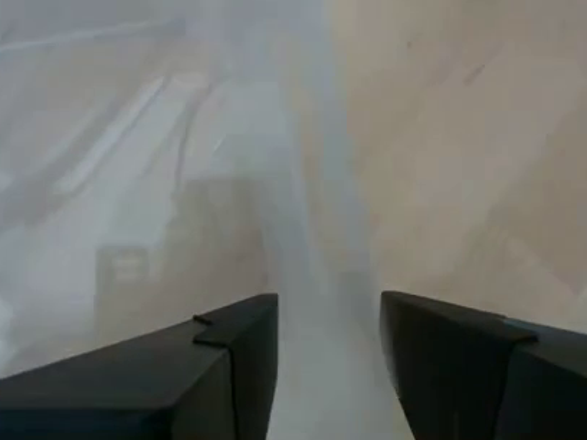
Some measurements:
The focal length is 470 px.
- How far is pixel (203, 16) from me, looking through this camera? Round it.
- Roughly 15 cm
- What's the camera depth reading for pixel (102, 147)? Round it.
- Roughly 14 cm
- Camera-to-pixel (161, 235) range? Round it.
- Roughly 15 cm
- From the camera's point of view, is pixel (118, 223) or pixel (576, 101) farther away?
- Pixel (576, 101)
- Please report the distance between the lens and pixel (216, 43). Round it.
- Roughly 15 cm
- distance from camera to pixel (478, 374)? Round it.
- Roughly 7 cm
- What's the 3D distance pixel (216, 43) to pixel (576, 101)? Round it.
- Roughly 13 cm
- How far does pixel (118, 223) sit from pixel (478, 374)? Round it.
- Roughly 11 cm
